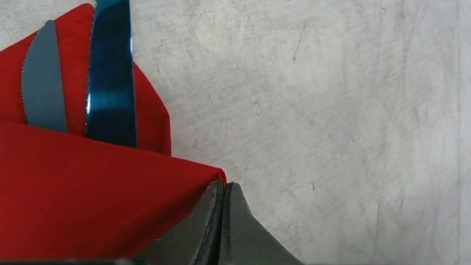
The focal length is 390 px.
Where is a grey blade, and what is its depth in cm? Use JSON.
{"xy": [42, 88], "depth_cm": 14.3}
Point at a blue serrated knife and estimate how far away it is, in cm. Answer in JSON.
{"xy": [111, 111], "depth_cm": 15.5}
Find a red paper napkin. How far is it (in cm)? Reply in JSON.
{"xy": [42, 194], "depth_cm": 13.8}
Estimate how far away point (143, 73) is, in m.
0.167
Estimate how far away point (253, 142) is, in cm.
19.3
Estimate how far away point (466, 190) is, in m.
0.281
